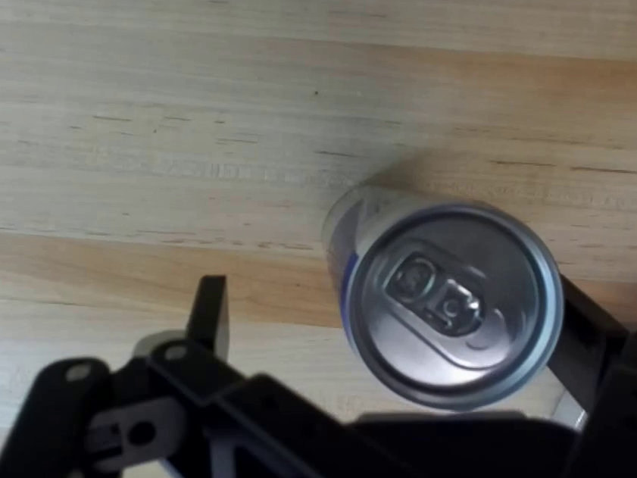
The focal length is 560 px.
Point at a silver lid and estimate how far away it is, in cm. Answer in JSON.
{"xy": [457, 310], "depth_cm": 14.6}
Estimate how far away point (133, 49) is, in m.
0.265
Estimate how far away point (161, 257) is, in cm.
27.8
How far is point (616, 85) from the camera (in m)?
0.258
